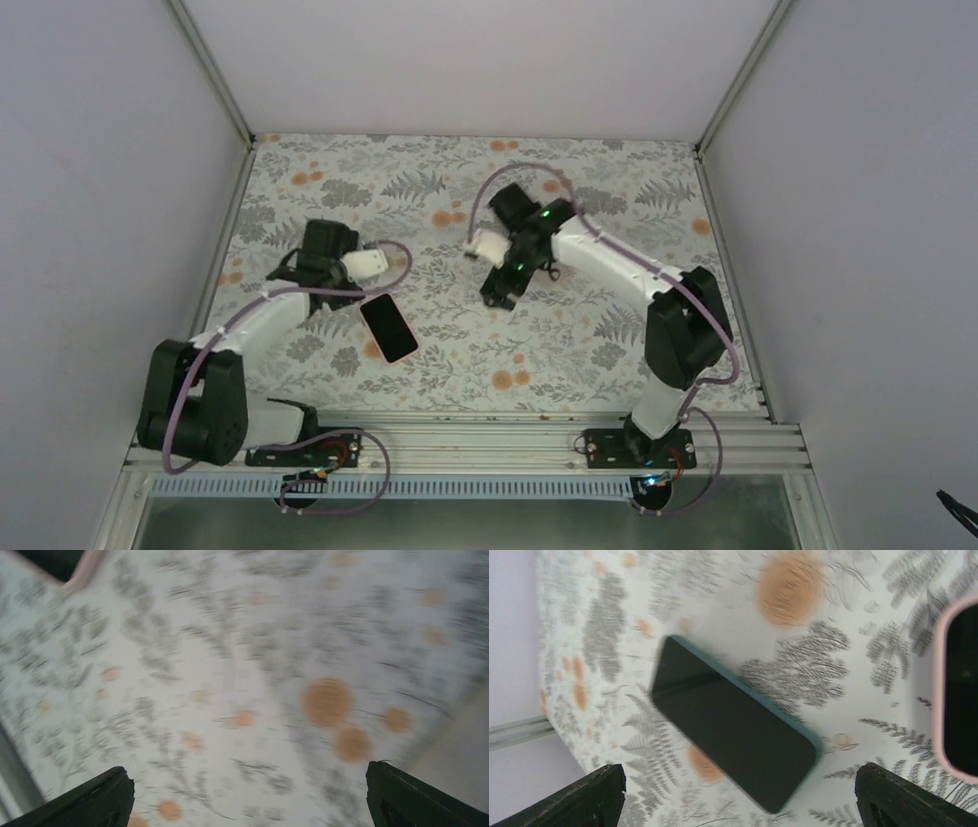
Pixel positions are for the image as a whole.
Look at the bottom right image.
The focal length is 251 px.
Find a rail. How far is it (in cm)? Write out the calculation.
Pixel: (518, 728)
Edge pixels: (517, 721), (522, 742)
Apparent span = √((522 − 517)² + (742 − 721)²) = 22 px
Actual span ≈ 4.0 cm
Depth = focal length × actual span / apparent span = 251 × 4.0 / 22 = 45.6 cm
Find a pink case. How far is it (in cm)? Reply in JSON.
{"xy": [955, 688], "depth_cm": 9.9}
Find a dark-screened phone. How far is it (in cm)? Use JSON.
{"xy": [734, 725], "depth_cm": 17.7}
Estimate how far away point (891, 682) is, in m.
0.12
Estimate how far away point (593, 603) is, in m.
0.28
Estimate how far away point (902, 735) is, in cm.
12.1
